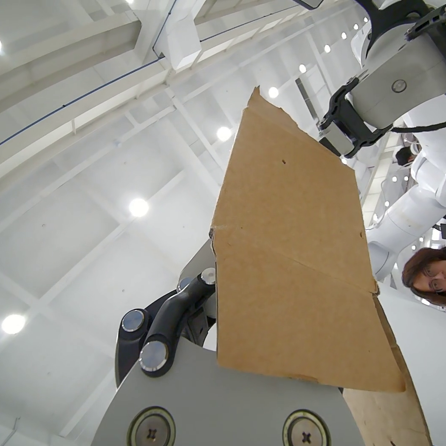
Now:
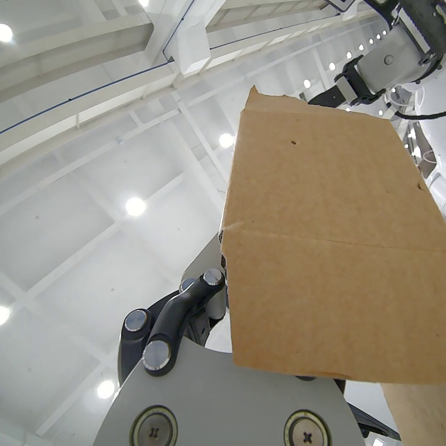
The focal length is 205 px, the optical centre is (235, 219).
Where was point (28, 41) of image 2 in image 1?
[17, 51]
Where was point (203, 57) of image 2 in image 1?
[193, 51]
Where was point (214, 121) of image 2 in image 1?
[210, 115]
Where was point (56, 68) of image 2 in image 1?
[48, 75]
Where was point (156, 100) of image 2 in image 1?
[150, 99]
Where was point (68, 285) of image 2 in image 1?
[80, 289]
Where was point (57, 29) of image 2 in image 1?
[44, 35]
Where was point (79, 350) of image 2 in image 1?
[96, 351]
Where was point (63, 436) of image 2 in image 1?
[86, 435]
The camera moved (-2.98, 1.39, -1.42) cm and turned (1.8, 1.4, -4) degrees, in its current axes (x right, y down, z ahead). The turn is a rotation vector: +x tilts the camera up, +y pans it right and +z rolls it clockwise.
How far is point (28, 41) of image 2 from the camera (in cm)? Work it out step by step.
In image 1: (17, 51)
Lens distortion: too large to triangulate
Estimated depth ~ 283.8 cm
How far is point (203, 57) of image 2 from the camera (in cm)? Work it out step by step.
In image 1: (193, 51)
Lens distortion: too large to triangulate
Estimated depth ~ 362.5 cm
